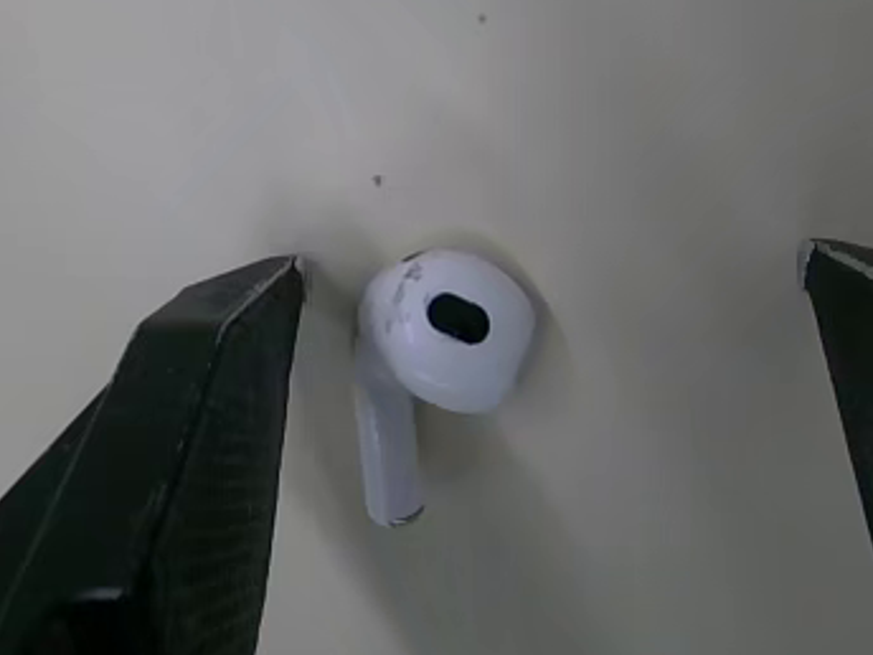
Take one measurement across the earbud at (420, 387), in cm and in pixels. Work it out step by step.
Physical span ≈ 1.6 cm
Opposite edges: (359, 387), (511, 387)
Apparent span = 511 - 359 = 152 px
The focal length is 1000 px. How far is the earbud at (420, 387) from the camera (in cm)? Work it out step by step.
Depth = focal length * physical span / apparent span = 1000 * 1.6 / 152 = 10.5 cm
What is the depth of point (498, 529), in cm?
10.7
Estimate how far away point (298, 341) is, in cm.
10.3
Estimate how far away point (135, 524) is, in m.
0.062
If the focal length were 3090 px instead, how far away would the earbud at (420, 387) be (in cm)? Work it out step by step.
Depth = focal length * physical span / apparent span = 3090 * 1.6 / 152 = 32.5 cm
